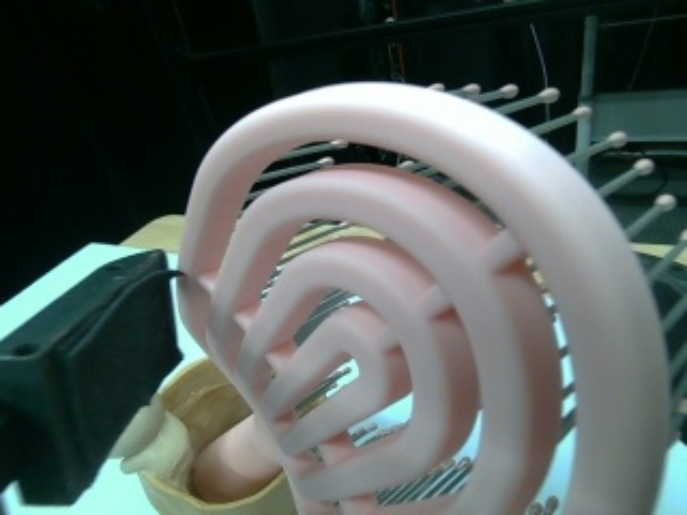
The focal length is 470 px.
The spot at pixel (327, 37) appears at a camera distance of 1.03 metres.
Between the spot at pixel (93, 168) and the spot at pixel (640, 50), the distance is 1.51 metres.
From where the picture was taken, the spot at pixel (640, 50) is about 1.27 metres away.
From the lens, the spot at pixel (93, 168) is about 1.21 metres away.
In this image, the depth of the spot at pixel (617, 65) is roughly 1.30 metres.
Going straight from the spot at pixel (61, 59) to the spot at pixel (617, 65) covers 1.46 metres.
